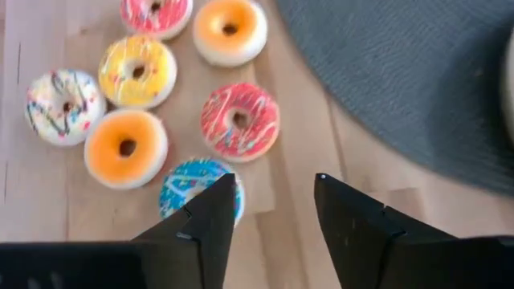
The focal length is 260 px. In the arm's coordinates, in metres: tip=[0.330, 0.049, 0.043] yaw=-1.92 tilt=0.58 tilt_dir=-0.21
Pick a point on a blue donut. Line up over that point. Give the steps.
Blue donut: at (186, 186)
Going straight down, the gripper lands at: (280, 191)
Gap right in the picture ≈ -0.053 m
Gap up in the picture ≈ 0.002 m
Picture right, in the arm's axes = (cos(yaw), sin(yaw)) = (cos(-1.92), sin(-1.92)) = (-0.342, -0.940)
Picture up, in the arm's axes = (-sin(yaw), cos(yaw)) = (0.940, -0.342)
Move = gap right * picture right + gap up * picture up = -0.053 * (-0.342, -0.940) + 0.002 * (0.940, -0.342) = (0.020, 0.049) m
New position = tip + move = (0.330, 0.049) + (0.020, 0.049) = (0.350, 0.098) m
Distance to move = sqrt(0.020^2 + 0.049^2) = 0.053 m
Lined up before the move (within 0.02 m)? 0.053 >= 0.02, so no
